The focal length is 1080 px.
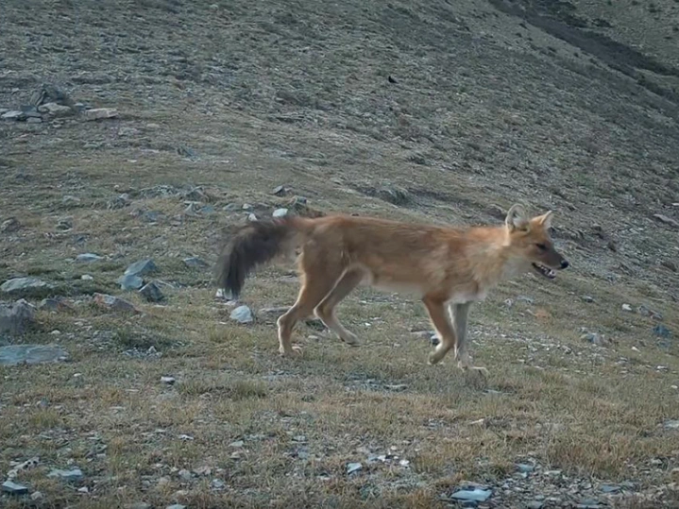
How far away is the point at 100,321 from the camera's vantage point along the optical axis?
11664mm

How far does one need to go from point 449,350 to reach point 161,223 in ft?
25.3

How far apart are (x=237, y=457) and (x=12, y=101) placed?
22175mm

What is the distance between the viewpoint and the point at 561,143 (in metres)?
37.0

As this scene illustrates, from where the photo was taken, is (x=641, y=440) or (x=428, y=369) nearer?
(x=641, y=440)

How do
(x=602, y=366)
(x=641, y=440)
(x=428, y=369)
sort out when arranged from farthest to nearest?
(x=602, y=366)
(x=428, y=369)
(x=641, y=440)

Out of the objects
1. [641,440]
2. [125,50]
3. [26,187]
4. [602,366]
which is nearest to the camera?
[641,440]

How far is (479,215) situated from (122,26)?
1730 cm

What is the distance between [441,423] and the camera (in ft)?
29.0

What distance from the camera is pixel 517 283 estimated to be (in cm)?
1891

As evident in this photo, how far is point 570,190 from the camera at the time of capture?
1252 inches

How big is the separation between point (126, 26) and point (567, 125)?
16.1 metres

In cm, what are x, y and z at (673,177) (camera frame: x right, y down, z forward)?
(1170, -271, 3740)

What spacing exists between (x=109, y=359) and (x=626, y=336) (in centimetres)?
975

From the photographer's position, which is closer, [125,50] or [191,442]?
[191,442]

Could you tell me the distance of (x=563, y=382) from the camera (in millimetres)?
11388

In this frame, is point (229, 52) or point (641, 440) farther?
point (229, 52)

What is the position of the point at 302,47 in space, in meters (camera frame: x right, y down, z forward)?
(-1.33, -7.48, 38.99)

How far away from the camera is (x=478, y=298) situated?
11.8 m

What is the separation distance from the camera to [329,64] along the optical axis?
37.6m

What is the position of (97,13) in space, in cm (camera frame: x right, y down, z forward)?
(-840, -837, 3767)

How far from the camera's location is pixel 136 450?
760 centimetres

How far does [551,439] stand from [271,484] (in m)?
2.46
